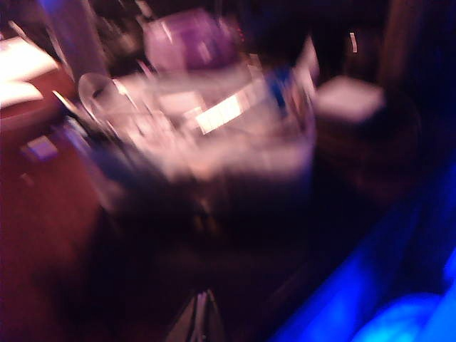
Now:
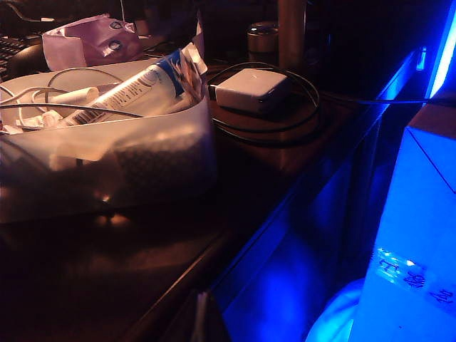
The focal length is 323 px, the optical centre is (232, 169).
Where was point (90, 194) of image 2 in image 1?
[193, 202]
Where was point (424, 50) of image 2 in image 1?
out of view
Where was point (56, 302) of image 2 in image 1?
[165, 301]
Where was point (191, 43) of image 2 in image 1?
[304, 69]
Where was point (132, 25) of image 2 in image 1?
[226, 23]
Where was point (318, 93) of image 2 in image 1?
[419, 117]
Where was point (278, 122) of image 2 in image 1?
[372, 145]
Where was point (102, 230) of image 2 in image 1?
[201, 237]
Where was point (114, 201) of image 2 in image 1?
[212, 209]
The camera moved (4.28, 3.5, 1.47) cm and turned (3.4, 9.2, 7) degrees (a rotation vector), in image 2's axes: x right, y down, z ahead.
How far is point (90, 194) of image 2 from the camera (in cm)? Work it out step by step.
In image 1: (193, 202)
Lens distortion: small
Without the rotation = (193, 202) rotated by (-3.4, -9.2, -7) degrees = (144, 231)
Disparity in x = 144 - 90 = 54 px
Pixels from centre = 144 - 232 = -88 px
Depth = (focal length · move right - pixels from centre · move ahead) / disparity = (323 · 4.28 - (-88) · 1.47) / 54 = (1382.44 - (-129.36)) / 54 = 1511.8 / 54 = 28.0 cm
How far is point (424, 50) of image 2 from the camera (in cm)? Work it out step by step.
In image 1: out of view, so can't triangulate
Estimated depth ≈ 58.3 cm
